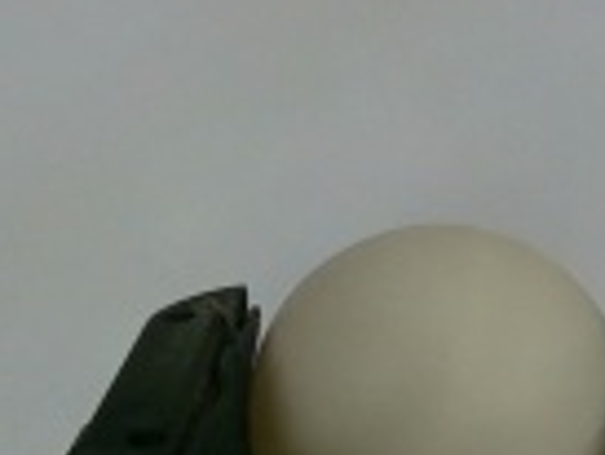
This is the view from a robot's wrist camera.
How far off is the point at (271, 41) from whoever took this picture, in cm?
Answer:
27.7 centimeters.
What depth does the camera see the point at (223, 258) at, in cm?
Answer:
The camera is 23.9 centimeters from the point at (223, 258).
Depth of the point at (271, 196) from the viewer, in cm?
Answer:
24.8 centimeters, roughly.
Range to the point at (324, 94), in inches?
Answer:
The depth is 10.4 inches.
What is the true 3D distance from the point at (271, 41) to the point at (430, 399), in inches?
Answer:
They're about 8.3 inches apart.
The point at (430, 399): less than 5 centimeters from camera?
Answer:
No.
